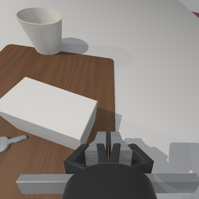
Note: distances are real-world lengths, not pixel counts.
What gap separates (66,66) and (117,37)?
0.235 m

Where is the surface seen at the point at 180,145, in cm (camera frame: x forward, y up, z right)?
(19.0, -8.2, 14.6)

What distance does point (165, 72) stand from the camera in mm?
309

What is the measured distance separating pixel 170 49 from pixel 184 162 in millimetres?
382

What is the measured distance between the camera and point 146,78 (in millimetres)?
286

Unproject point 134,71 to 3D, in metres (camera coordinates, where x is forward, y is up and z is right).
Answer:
(0.296, 0.074, 0.095)

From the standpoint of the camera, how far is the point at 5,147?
164 millimetres

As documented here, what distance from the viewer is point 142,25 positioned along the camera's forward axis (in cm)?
49.1

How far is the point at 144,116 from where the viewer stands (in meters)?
0.218

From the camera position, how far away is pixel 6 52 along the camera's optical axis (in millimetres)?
285

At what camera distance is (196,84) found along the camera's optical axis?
29.1cm

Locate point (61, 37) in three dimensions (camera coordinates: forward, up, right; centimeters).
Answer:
(28.7, 15.4, -9.3)

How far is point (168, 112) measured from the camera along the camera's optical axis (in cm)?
22.8

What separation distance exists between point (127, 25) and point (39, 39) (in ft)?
1.237

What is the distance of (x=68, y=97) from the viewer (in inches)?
5.81
